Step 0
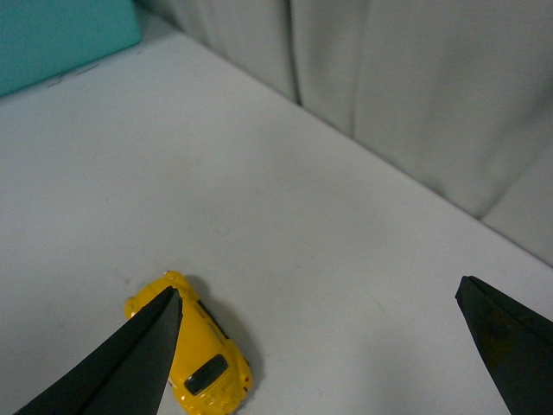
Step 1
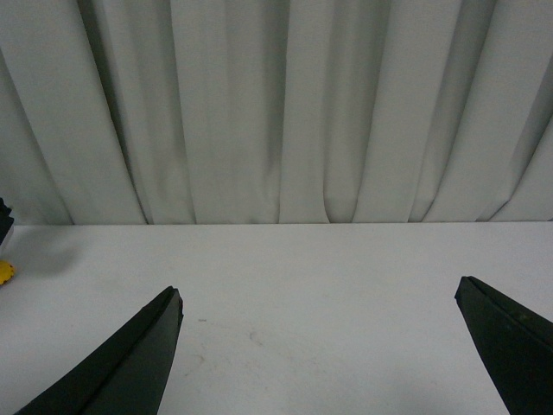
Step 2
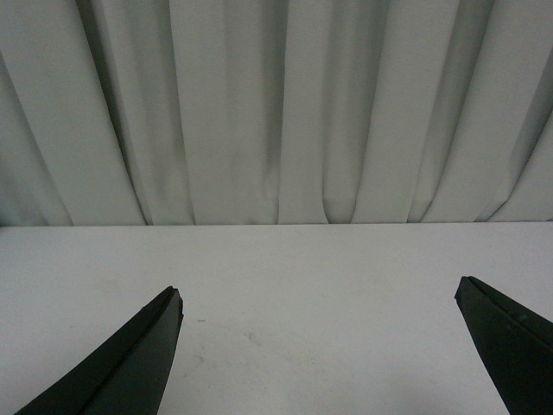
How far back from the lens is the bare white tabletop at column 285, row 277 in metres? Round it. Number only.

0.50

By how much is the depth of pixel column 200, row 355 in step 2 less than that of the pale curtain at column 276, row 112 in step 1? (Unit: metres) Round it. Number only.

0.12

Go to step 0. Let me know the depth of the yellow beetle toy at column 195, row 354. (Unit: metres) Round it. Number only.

0.21

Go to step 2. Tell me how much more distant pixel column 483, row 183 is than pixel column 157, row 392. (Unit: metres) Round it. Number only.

0.46

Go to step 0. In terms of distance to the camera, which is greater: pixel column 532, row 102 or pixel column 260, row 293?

pixel column 260, row 293

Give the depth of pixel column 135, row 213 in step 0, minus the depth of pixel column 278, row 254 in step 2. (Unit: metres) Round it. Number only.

-0.22

